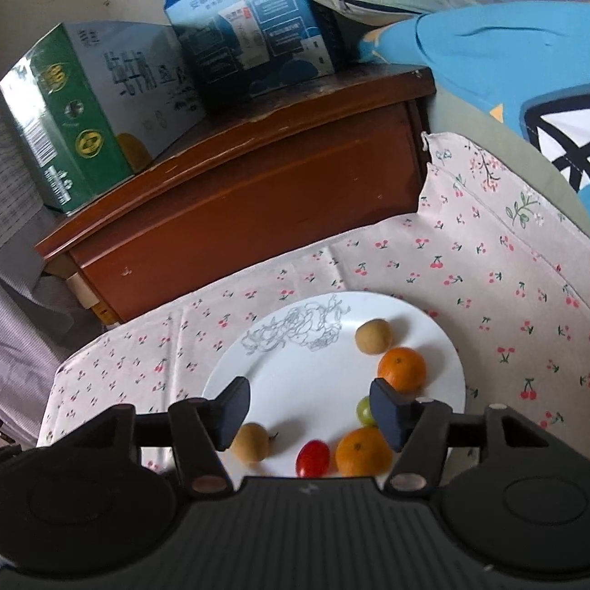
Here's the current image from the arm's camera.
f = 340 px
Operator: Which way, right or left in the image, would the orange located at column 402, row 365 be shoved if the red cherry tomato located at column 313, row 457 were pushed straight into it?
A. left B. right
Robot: B. right
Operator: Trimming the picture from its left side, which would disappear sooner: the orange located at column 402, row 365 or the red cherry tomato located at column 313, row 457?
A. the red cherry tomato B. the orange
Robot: A. the red cherry tomato
